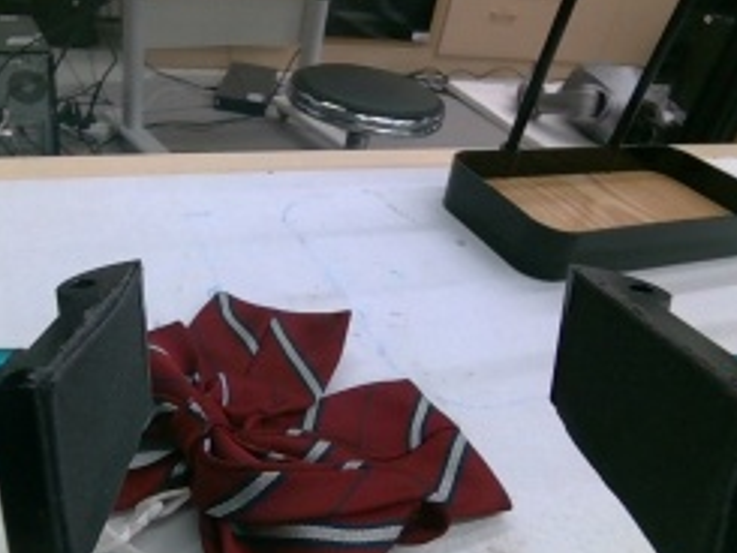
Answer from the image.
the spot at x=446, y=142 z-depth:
2.37 m
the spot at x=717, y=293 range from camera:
0.38 m
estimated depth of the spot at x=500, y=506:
0.22 m
